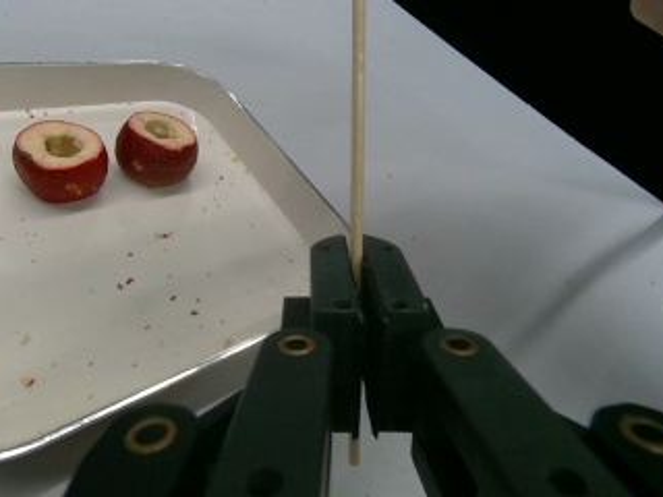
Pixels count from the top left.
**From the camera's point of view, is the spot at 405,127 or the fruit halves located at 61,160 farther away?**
the spot at 405,127

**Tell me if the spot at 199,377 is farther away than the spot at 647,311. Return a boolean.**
false

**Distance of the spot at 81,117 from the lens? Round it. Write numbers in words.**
nineteen centimetres

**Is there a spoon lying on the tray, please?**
No, there is no spoon to be seen on the tray.

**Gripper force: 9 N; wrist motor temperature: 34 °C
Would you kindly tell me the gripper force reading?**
The gripper force reading is 9 N.

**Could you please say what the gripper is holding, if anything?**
A thin wooden stick

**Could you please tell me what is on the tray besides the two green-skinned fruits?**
The two fruits actually have red skin, and besides them there are only small scattered crumbs or bits on the tray.

